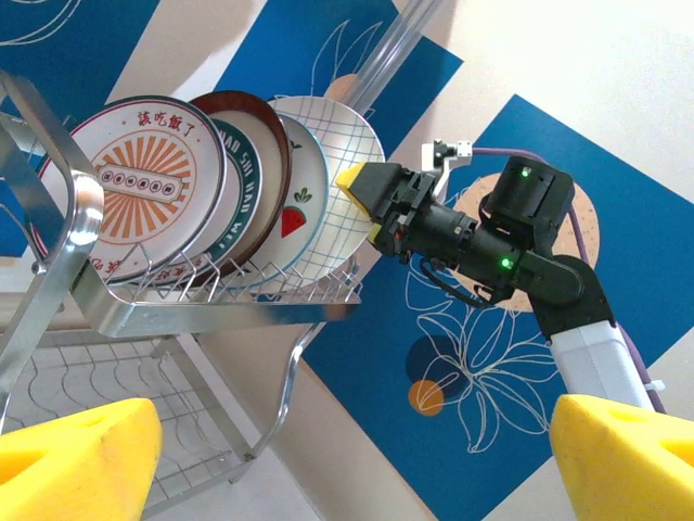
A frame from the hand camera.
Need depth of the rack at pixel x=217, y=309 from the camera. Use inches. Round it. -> 14in.
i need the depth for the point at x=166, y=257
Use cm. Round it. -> 33cm.
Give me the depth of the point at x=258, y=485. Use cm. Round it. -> 69cm.
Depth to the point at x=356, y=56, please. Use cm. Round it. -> 76cm.
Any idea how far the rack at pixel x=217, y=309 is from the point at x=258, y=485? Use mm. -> 476mm.
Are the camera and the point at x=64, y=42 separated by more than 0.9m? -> No.
